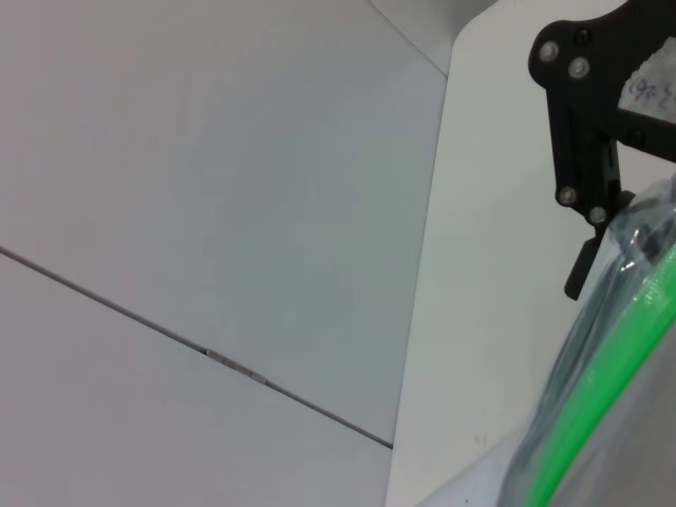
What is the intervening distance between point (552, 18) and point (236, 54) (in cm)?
29.0

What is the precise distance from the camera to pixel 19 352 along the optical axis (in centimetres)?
31.5

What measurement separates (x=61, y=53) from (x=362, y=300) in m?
0.26

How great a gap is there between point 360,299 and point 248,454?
0.15 metres

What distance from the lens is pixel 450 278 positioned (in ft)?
1.65

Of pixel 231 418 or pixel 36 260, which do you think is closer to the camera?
pixel 36 260

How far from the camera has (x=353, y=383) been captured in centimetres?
45.8

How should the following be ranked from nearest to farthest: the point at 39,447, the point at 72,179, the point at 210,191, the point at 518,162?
the point at 39,447 < the point at 72,179 < the point at 210,191 < the point at 518,162

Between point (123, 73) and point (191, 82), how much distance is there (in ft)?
0.16

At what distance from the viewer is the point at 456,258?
511 mm

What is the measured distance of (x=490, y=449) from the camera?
1.289 feet

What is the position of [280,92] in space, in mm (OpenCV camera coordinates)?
(-39, -126, 496)

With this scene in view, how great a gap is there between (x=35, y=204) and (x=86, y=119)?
64mm

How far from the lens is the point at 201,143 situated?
1.404 feet

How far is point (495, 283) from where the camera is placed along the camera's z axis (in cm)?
46.2

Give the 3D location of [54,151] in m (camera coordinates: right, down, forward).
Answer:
(-0.152, -0.058, 0.356)

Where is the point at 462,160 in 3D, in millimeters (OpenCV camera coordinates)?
(117, -86, 575)

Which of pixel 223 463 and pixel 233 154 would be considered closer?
pixel 223 463

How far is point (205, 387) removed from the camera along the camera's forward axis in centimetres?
37.8

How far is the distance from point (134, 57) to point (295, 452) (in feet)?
0.89

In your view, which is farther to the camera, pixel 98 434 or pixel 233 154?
pixel 233 154

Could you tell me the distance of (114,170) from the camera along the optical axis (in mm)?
379

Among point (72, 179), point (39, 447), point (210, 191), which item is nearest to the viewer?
point (39, 447)
